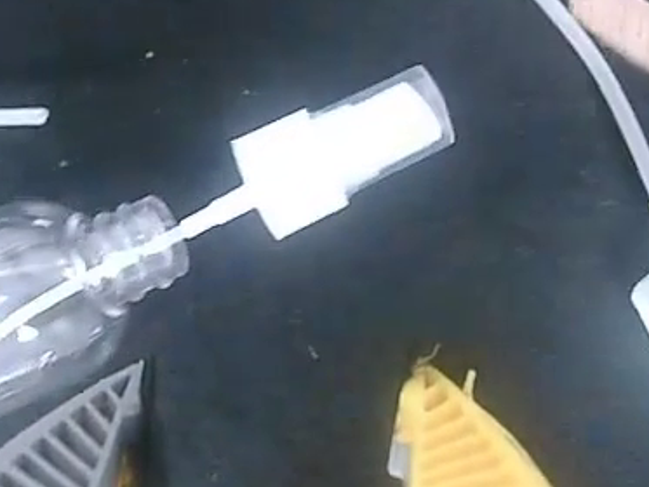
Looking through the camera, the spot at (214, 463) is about 19.6 cm away.
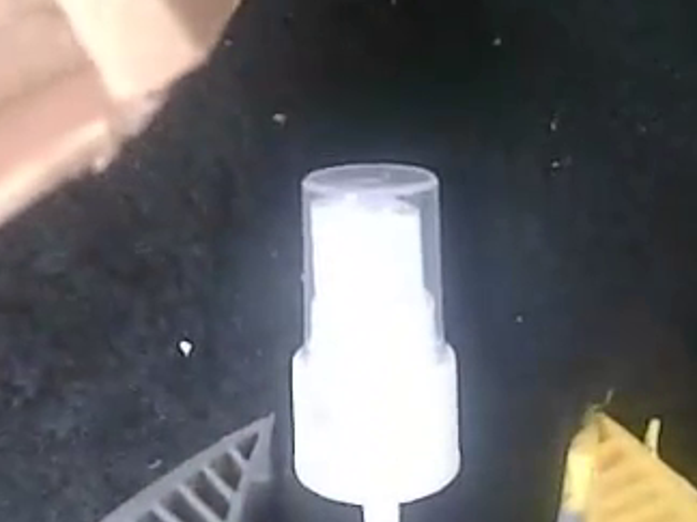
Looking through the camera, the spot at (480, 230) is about 13.8 cm away.
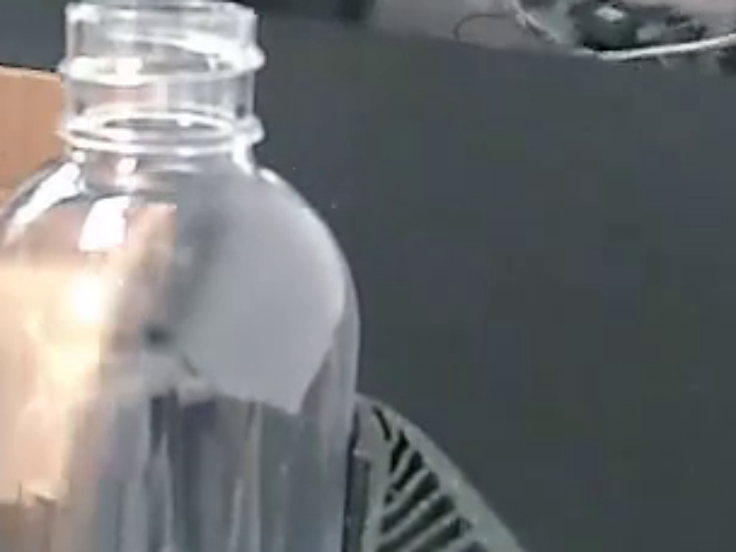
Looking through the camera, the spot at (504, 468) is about 30.7 cm away.
